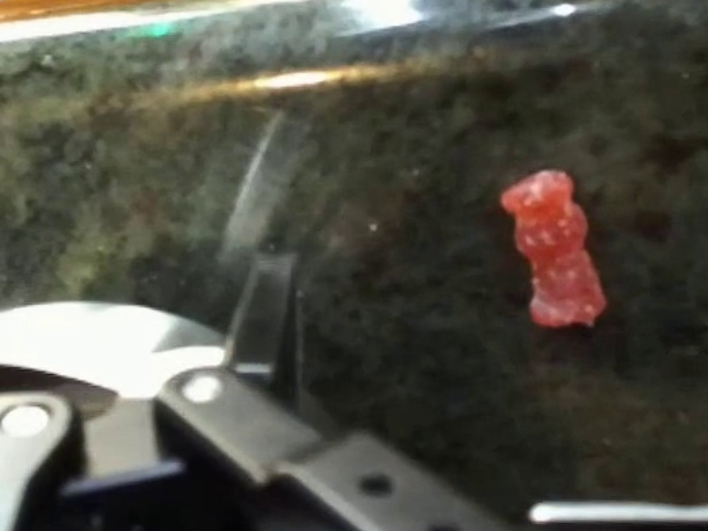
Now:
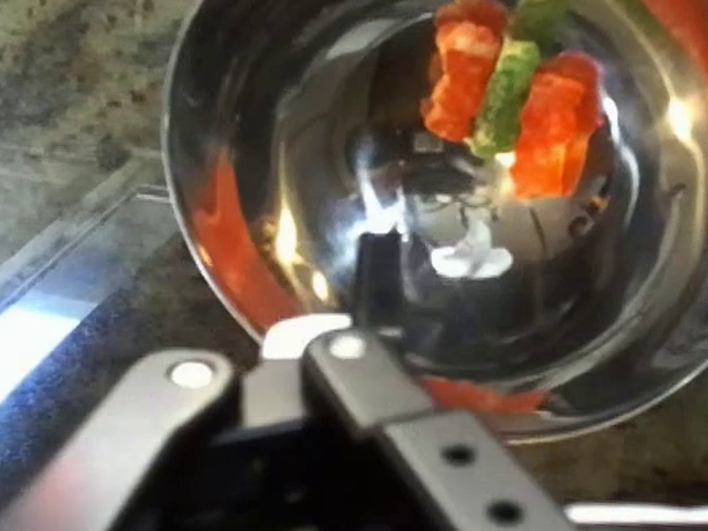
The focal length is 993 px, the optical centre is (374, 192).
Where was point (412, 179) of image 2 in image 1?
out of view
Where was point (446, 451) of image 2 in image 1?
on the gripper
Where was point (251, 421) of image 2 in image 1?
on the gripper
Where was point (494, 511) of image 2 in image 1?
on the gripper
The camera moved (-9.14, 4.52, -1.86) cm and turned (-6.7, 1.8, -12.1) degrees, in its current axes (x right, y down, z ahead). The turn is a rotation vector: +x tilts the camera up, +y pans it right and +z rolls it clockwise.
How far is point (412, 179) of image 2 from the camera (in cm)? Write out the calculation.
Same point in image 1: out of view, so can't triangulate
Depth by eye: about 22.6 cm
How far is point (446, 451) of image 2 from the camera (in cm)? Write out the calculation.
Same point in image 1: it moves with the camera, so can't triangulate
Depth by eye: about 9.7 cm
